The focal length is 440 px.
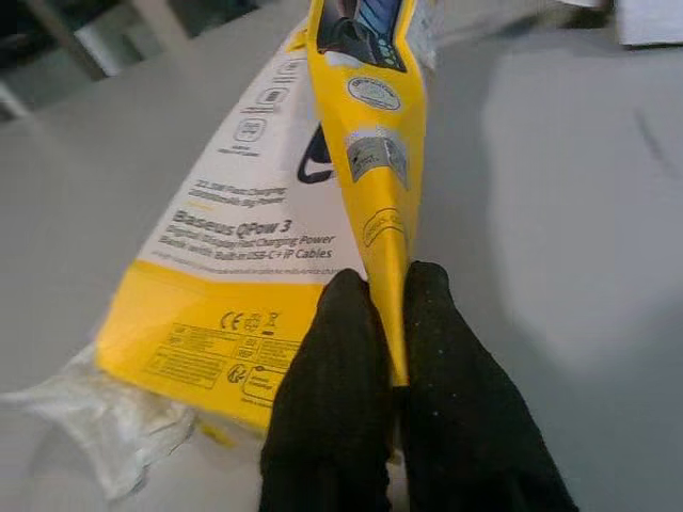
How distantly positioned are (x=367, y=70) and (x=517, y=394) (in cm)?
10.0

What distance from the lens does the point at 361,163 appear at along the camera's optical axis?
10.2 centimetres

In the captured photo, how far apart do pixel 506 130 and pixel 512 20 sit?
0.102 m

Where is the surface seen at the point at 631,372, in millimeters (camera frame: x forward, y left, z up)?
(96, -63, -26)

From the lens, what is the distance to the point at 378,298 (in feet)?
0.264

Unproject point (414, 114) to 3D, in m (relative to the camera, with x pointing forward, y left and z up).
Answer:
(0.125, -0.020, 0.041)

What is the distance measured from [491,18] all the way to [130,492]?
10.91 inches

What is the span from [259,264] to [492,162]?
9.5 centimetres

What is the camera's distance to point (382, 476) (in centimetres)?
6.0

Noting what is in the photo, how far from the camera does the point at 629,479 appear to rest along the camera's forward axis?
82mm

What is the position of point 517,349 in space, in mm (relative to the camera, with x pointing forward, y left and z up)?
(108, -42, -23)

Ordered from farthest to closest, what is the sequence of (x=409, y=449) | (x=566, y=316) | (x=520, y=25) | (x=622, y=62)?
(x=520, y=25) > (x=622, y=62) > (x=566, y=316) > (x=409, y=449)

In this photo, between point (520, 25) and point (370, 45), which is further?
point (520, 25)

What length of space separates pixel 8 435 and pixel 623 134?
0.786ft

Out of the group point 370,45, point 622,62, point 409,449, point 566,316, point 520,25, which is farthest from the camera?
point 520,25

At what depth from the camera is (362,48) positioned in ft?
0.436

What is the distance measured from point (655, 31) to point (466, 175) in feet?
0.291

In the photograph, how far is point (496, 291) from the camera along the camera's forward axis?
0.122 m

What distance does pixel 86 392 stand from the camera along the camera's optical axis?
4.99 inches

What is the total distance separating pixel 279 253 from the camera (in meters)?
0.130

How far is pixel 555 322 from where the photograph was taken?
0.362 feet

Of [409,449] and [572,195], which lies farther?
[572,195]

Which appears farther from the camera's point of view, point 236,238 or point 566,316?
point 236,238
